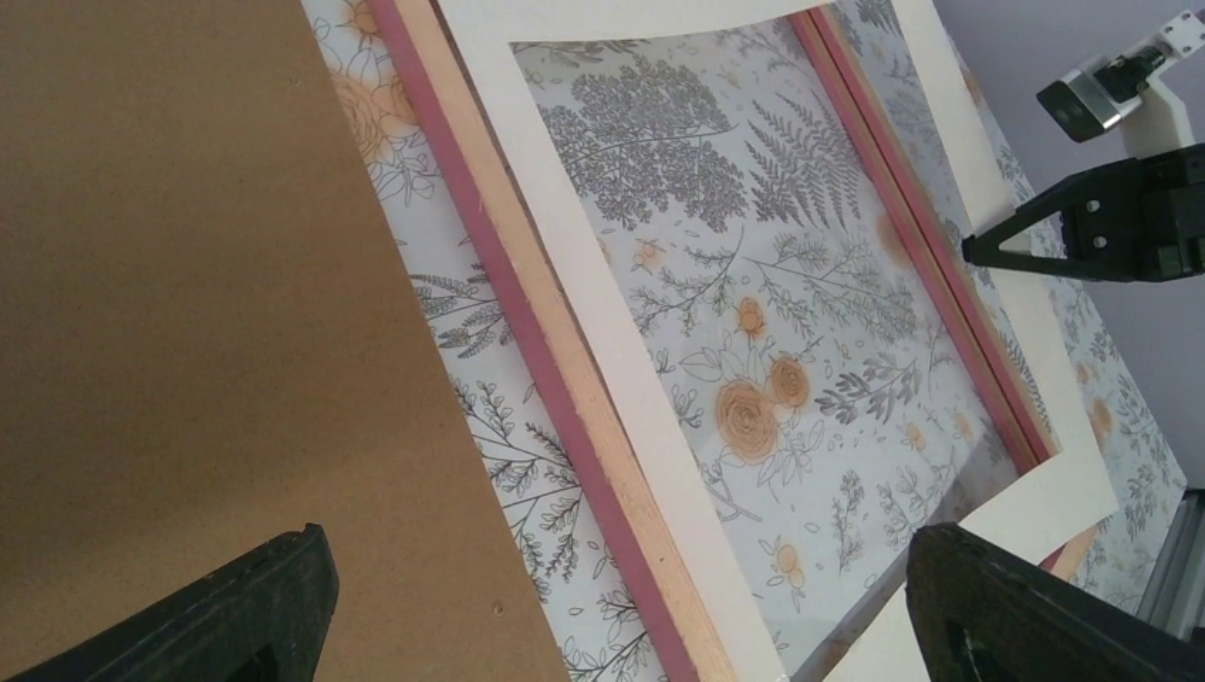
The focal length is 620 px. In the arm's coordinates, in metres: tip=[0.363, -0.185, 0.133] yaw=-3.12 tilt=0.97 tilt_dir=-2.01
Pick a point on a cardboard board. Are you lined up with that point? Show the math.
Cardboard board: pixel (228, 404)
Where the gripper would land if lowered straight down: (407, 579)
Error right in the picture ≈ -0.058 m
Error up in the picture ≈ 0.047 m
Picture right, in the arm's axes = (cos(yaw), sin(yaw)) = (cos(-3.12), sin(-3.12)) = (-1.000, -0.022)
Picture up, in the arm's axes = (-sin(yaw), cos(yaw)) = (0.022, -1.000)
Move = error right * picture right + error up * picture up = -0.058 * (-1.000, -0.022) + 0.047 * (0.022, -1.000) = (0.059, -0.046) m
Target = tip + move = (0.363, -0.185) + (0.059, -0.046) = (0.422, -0.231) m
Distance to move = sqrt(0.059^2 + (-0.046)^2) = 0.075 m
Lined up (within 0.02 m)? 0.075 >= 0.02, so no
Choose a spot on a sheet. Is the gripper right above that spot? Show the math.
Sheet: pixel (843, 439)
Where the gripper would land if lowered straight down: (407, 579)
Error right in the picture ≈ 0.224 m
Error up in the picture ≈ 0.071 m
Picture right, in the arm's axes = (cos(yaw), sin(yaw)) = (cos(-3.12), sin(-3.12)) = (-1.000, -0.022)
Picture up, in the arm's axes = (-sin(yaw), cos(yaw)) = (0.022, -1.000)
Move = error right * picture right + error up * picture up = 0.224 * (-1.000, -0.022) + 0.071 * (0.022, -1.000) = (-0.222, -0.076) m
Target = tip + move = (0.363, -0.185) + (-0.222, -0.076) = (0.141, -0.261) m
Distance to move = sqrt((-0.222)^2 + (-0.076)^2) = 0.235 m
Lined up (within 0.02 m)? 0.235 >= 0.02, so no
